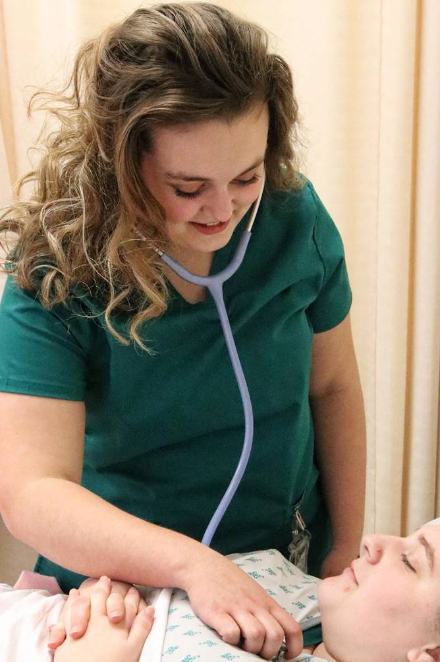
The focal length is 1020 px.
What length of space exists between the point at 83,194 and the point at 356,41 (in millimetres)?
1158

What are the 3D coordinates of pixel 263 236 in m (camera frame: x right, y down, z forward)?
(0.06, -0.13, 1.49)

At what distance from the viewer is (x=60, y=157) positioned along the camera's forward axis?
1.39m

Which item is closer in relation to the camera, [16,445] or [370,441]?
[16,445]

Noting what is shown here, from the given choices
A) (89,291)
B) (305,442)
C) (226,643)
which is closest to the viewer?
(226,643)

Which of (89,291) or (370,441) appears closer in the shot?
(89,291)

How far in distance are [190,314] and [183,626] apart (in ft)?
1.46

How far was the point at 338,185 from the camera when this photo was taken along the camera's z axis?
7.63ft

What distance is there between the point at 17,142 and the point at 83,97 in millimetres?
1026

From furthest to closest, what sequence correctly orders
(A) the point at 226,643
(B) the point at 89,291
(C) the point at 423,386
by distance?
(C) the point at 423,386 → (B) the point at 89,291 → (A) the point at 226,643

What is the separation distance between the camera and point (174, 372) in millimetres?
1415

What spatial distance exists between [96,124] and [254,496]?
0.59 m

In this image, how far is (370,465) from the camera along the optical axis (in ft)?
7.69

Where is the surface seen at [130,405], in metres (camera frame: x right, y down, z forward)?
(-0.12, 0.10, 1.41)

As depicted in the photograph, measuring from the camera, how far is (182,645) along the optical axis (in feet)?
3.70

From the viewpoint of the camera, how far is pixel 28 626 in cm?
120

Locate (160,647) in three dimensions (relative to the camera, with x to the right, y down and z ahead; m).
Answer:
(-0.07, 0.36, 1.14)

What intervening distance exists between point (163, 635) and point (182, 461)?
1.14ft

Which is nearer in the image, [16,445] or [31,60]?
[16,445]

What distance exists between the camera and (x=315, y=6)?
227 centimetres

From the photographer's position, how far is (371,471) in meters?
2.35

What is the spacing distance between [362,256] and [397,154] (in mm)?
269

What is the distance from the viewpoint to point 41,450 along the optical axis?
1.33m
